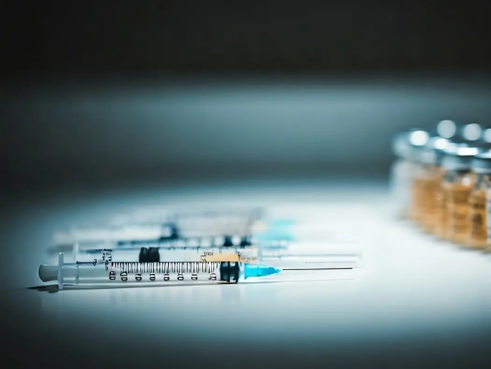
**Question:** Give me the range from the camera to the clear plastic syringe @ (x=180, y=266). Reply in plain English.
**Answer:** About 40.4 centimeters.

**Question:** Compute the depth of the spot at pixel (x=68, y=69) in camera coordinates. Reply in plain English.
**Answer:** Estimated at 60.5 centimeters.

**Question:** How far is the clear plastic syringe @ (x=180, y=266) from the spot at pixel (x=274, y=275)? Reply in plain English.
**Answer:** I'd say 3.6 centimeters.

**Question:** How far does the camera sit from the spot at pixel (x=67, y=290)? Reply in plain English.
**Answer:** I'd estimate 40.1 centimeters.

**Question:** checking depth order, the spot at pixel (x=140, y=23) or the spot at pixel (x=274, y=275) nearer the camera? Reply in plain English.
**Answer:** Closer: the spot at pixel (x=274, y=275)

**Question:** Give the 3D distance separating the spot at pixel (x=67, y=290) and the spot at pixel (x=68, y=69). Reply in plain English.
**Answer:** About 23.4 centimeters.

